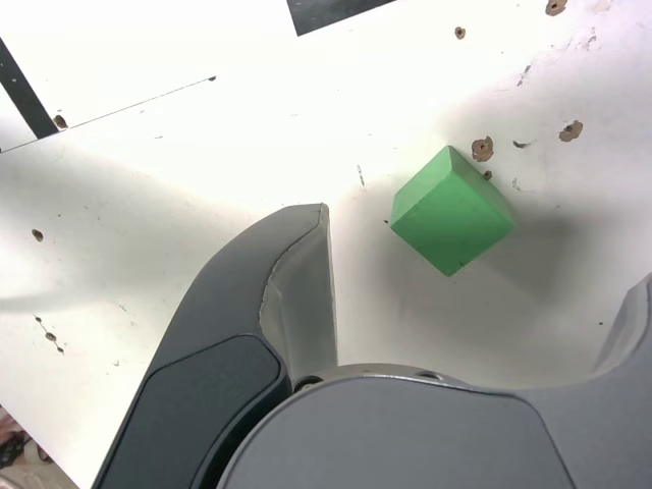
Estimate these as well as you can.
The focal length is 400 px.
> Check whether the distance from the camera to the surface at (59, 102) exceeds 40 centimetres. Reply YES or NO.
NO.
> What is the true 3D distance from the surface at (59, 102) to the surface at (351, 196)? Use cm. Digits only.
18.8
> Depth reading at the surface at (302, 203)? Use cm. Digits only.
23.9
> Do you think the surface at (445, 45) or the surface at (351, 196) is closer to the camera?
surface at (445, 45)
